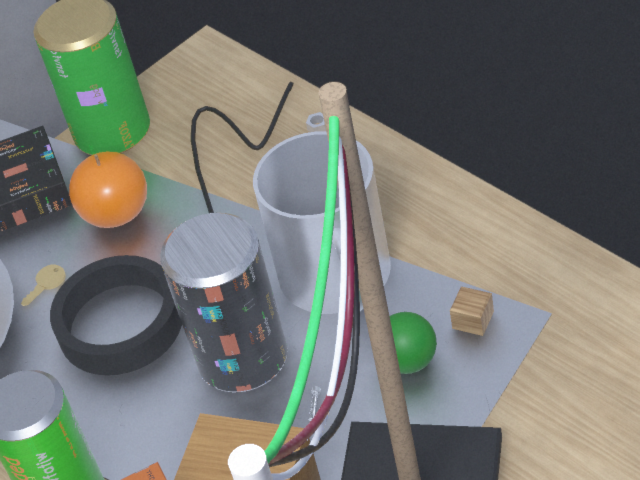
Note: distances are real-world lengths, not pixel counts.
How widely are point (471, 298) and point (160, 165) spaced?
312 mm

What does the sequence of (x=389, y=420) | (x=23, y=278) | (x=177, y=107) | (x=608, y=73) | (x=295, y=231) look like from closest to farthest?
1. (x=389, y=420)
2. (x=295, y=231)
3. (x=23, y=278)
4. (x=177, y=107)
5. (x=608, y=73)

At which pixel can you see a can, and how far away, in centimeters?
[92, 75], 120.2 centimeters

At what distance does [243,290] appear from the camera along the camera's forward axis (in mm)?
1010

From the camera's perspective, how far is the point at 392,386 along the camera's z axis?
88.5 centimetres

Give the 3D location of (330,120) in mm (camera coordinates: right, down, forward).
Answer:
(5, -57, 730)

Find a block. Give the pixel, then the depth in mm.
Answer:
(471, 311), 1072 mm

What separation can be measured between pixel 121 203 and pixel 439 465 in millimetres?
339

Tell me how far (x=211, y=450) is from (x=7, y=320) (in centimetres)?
25.4

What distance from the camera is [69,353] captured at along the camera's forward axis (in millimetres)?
1113

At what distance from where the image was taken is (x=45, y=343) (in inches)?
45.02

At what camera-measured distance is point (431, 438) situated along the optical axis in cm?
101.5

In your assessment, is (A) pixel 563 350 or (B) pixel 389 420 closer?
(B) pixel 389 420

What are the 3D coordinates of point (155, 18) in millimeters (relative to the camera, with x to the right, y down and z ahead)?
(-305, -410, 2856)

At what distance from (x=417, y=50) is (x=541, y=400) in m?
1.698

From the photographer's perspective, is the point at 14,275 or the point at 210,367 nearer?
the point at 210,367

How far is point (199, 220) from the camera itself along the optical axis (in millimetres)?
1032

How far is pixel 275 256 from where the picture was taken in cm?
110.4

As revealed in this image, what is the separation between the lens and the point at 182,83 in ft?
4.333
